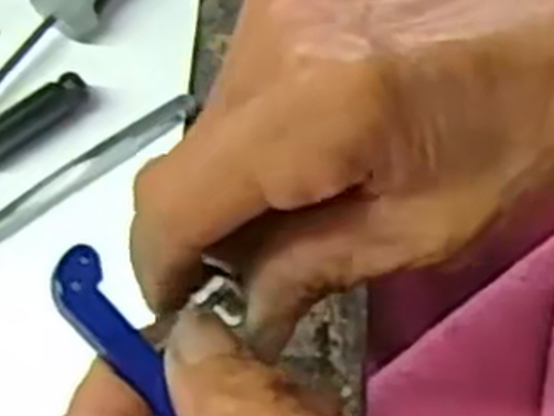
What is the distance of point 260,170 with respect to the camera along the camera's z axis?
21.3 cm

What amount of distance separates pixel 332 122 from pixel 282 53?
1.9cm

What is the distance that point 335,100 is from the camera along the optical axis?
203mm

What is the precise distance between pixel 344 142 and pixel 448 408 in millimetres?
170

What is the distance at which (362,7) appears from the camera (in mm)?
227

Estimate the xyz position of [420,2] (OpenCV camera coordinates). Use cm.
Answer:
(2.9, -4.1, 23.1)

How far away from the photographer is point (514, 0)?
23.3 centimetres

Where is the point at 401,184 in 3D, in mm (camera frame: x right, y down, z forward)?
(24, -5, 225)

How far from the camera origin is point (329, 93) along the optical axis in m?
0.203

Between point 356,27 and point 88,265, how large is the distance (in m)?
0.074

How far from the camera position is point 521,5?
0.231 metres

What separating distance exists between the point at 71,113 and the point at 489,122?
14.9 cm

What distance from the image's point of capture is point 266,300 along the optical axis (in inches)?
9.65

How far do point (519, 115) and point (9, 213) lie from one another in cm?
15.6

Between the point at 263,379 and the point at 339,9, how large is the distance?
7.3cm

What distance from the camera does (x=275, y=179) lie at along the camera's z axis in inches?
8.43

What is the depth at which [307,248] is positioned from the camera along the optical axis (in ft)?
0.783

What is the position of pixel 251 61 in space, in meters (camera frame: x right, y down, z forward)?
(-0.005, -0.028, 0.223)
